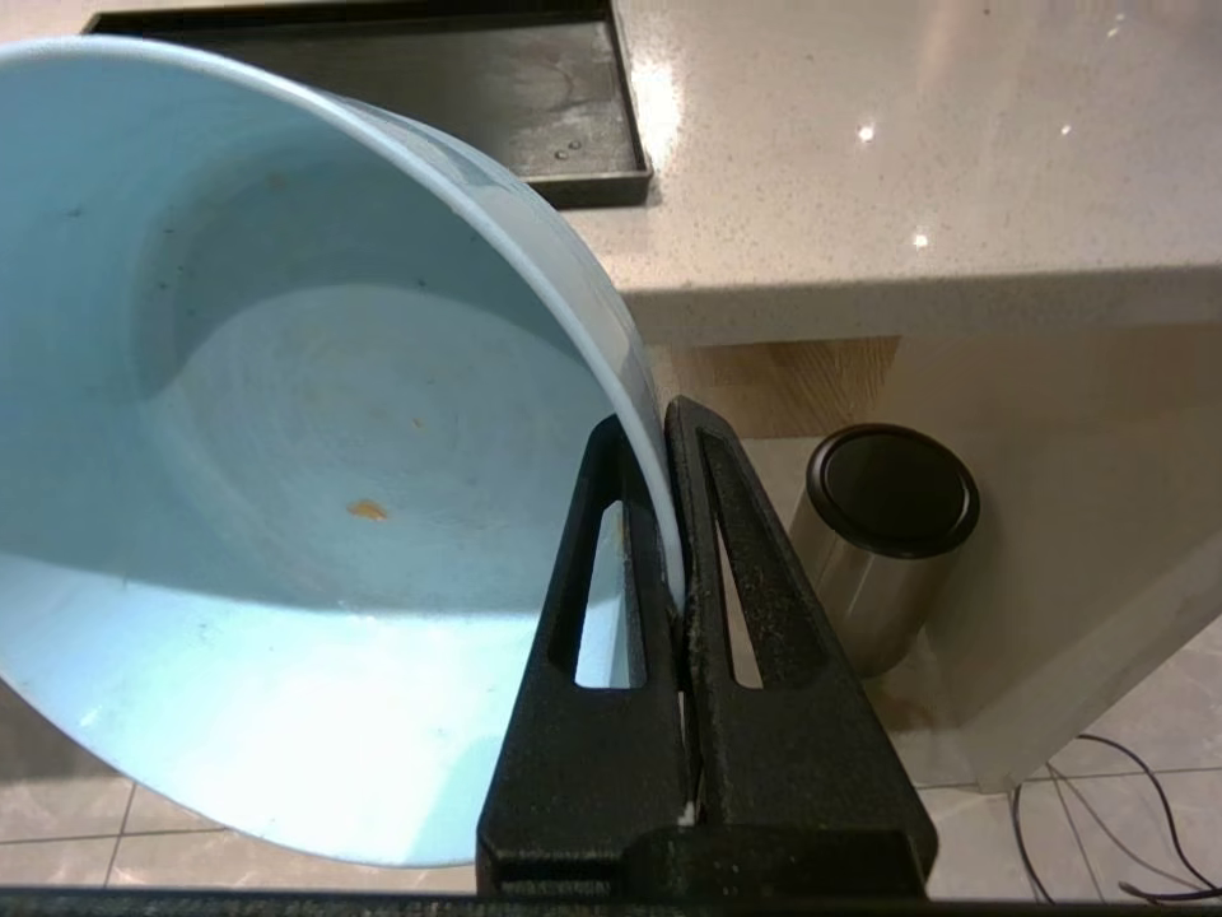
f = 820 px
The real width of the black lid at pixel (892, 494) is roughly 202 millimetres.
